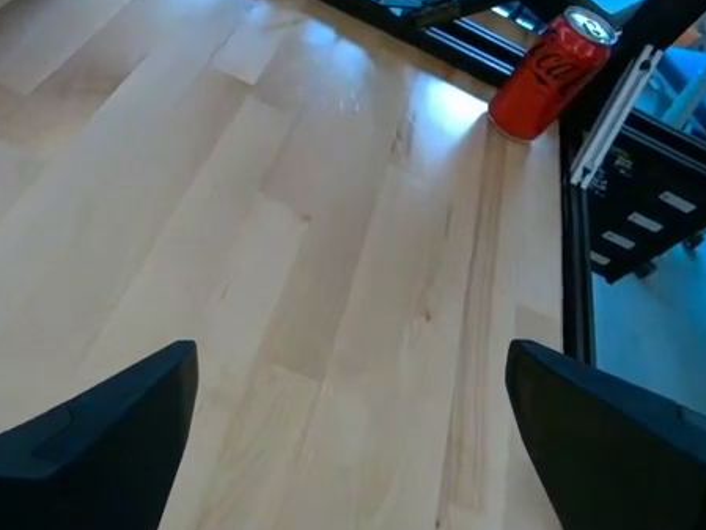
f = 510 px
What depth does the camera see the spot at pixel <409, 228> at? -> Roughly 43.9 centimetres.
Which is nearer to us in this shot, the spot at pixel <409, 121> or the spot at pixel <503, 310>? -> The spot at pixel <503, 310> sits closer.
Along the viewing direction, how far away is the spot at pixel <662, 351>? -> 181.9 centimetres, roughly.
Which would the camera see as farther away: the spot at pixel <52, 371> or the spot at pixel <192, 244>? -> It's the spot at pixel <192, 244>.
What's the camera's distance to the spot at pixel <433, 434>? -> The camera is 34.6 centimetres from the spot at pixel <433, 434>.
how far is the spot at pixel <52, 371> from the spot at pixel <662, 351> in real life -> Looks like 197.8 centimetres.
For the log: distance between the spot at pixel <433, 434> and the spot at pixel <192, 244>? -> Roughly 21.0 centimetres in a straight line.
